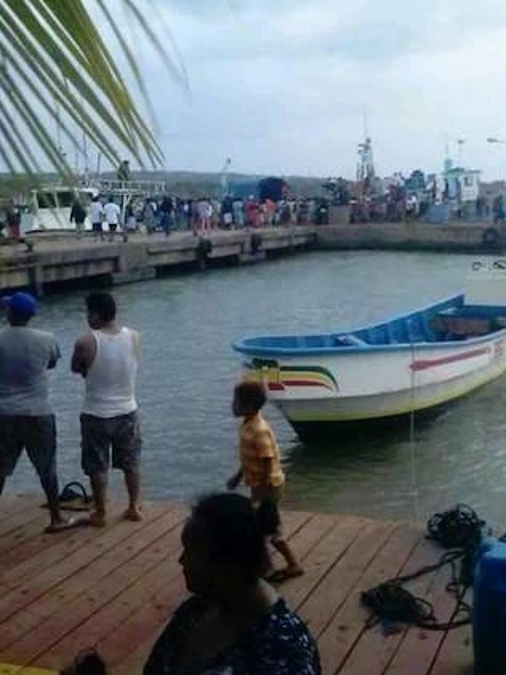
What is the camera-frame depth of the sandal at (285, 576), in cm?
508.0
